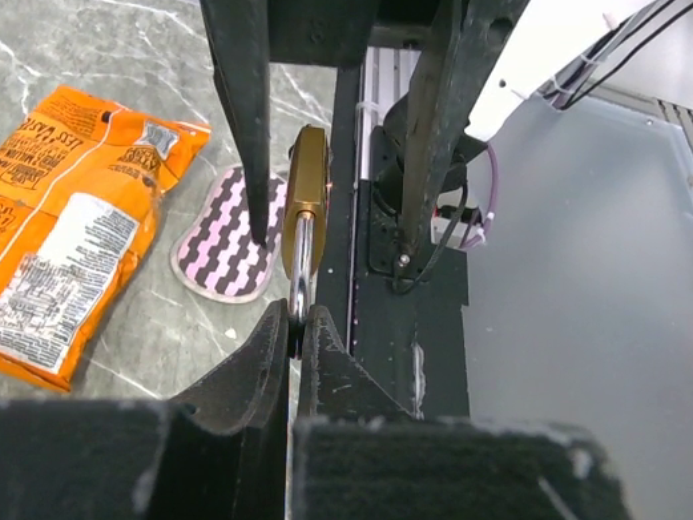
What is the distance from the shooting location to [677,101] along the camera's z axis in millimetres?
896

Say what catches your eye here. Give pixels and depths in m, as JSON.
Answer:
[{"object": "brass padlock", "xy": [307, 192], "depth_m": 0.145}]

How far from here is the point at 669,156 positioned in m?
0.803

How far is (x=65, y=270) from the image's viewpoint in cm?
41.0

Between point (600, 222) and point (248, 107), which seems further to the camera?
point (600, 222)

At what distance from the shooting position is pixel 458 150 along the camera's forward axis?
1.529 feet

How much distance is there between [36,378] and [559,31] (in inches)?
18.28

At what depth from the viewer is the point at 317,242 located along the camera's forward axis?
5.91 inches

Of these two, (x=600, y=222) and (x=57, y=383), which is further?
(x=600, y=222)

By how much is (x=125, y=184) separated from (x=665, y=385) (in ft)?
1.951

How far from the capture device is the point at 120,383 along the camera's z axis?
40.9cm

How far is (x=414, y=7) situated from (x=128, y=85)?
46.4 centimetres

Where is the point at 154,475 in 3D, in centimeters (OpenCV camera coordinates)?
(-1.3, 1.5, 3.6)

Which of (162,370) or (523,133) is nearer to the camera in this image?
(162,370)

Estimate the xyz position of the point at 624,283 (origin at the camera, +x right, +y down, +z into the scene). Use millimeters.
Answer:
(334, 29, 638)

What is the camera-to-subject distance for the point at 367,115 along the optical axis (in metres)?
0.641

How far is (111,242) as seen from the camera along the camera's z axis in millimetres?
426

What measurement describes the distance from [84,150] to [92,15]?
229 millimetres
